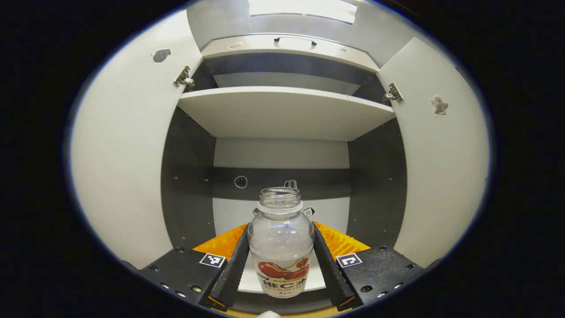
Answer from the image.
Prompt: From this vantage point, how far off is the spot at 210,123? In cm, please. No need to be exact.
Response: That's 31 cm.

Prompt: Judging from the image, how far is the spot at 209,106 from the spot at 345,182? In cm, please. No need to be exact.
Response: Looks like 46 cm.

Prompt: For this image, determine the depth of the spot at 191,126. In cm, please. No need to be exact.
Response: It's roughly 27 cm from the lens.

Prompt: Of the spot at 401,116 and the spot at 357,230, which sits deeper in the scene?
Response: The spot at 357,230 is further.

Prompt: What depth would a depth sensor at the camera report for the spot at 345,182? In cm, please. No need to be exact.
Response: 45 cm, roughly.

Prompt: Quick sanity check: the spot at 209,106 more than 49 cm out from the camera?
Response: No

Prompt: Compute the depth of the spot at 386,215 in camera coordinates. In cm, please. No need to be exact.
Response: 25 cm from the camera.

